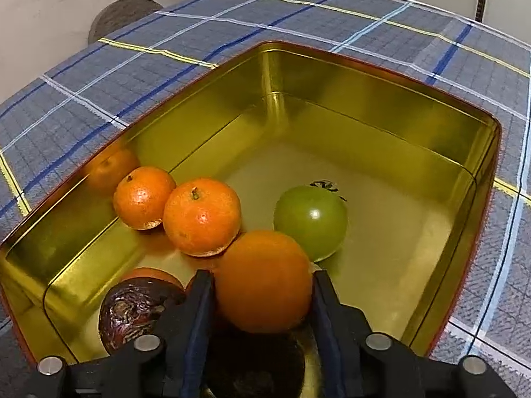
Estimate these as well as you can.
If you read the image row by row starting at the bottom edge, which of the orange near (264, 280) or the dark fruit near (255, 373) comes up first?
the dark fruit
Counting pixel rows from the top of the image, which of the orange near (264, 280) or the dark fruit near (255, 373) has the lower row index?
the orange
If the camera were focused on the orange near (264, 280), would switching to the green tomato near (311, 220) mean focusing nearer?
no
